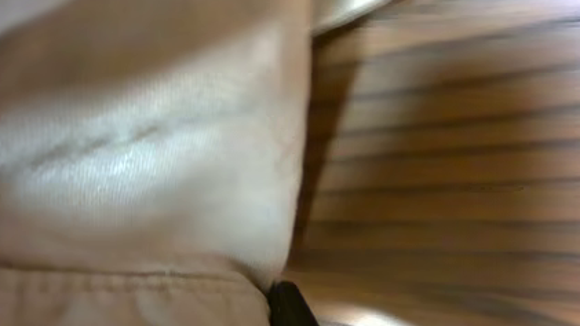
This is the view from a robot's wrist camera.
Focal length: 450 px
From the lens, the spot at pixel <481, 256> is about 9.5 cm away.
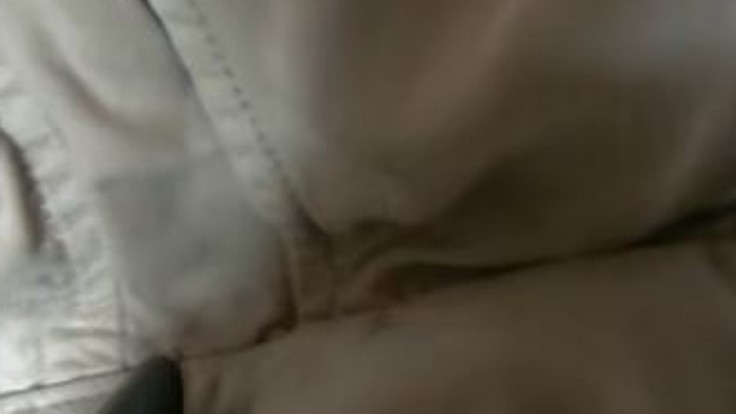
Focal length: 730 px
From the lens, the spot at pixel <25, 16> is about 10.0 cm away.
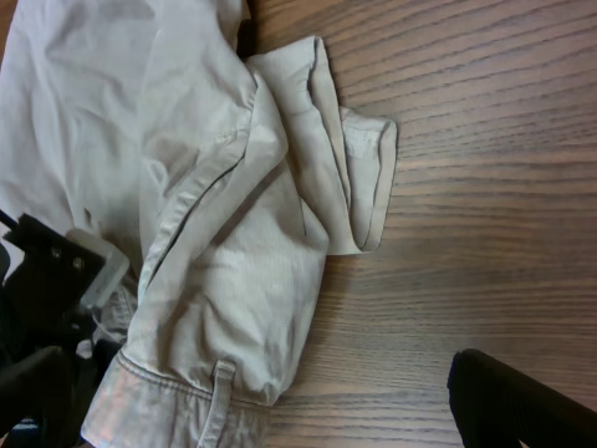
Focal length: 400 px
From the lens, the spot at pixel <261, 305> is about 25.1 cm away.
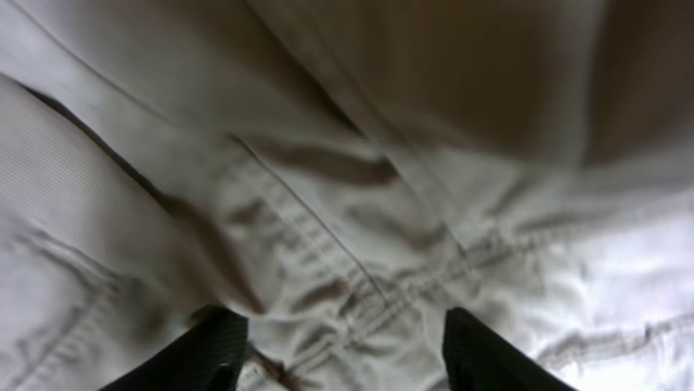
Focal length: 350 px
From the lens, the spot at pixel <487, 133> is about 9.0 cm away.
